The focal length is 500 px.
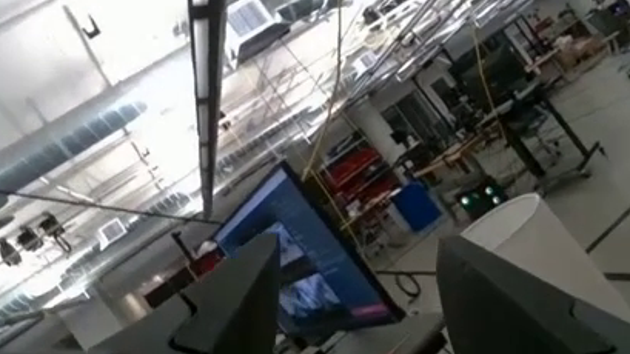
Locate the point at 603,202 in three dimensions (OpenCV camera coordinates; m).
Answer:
(2.341, 0.206, 4.047)

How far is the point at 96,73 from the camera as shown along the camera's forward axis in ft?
12.23

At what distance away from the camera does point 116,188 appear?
5087 millimetres

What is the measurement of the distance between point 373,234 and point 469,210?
1.23 m

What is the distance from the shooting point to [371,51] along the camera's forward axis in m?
5.49

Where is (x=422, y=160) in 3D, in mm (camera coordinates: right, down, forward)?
(1231, -185, 5709)

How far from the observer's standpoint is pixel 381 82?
5.62m

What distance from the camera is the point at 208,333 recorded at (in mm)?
63

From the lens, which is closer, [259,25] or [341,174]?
[259,25]

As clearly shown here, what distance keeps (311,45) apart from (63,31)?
271.1cm

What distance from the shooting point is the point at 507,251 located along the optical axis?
1.966 feet

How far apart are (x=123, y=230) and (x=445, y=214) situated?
3.65 meters

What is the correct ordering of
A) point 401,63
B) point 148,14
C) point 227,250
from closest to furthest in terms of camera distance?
point 227,250 → point 148,14 → point 401,63

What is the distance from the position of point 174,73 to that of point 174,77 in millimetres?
34

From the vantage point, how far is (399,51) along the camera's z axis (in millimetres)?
5477

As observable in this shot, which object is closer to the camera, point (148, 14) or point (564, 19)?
point (148, 14)

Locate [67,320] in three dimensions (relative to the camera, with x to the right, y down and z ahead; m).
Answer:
(-2.425, 1.409, 4.879)

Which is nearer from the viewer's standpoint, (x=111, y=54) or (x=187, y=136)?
(x=111, y=54)

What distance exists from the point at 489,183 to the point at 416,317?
4202 mm

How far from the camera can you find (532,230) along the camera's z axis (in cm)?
60.5

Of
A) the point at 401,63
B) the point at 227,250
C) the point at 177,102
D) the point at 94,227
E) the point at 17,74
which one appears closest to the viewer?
the point at 227,250

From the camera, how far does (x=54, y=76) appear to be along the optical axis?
3.46 metres

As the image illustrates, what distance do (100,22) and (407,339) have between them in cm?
294.6
